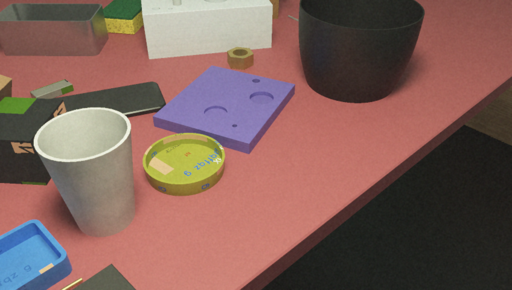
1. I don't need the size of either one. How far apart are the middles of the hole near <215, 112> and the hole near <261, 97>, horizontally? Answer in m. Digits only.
0.07
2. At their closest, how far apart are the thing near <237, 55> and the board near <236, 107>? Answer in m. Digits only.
0.03
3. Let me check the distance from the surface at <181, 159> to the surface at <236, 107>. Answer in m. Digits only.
0.11
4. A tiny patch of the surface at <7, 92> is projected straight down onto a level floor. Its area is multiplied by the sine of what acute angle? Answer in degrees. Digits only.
20
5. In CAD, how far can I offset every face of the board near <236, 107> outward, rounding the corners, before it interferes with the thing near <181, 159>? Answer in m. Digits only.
0.01
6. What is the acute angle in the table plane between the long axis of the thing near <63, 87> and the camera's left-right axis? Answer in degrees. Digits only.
45
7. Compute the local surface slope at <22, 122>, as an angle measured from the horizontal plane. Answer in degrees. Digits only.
0
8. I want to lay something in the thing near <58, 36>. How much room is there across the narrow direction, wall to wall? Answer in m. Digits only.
0.08
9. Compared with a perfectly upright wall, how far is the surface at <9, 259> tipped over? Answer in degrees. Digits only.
90
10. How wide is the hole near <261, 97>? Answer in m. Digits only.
0.03
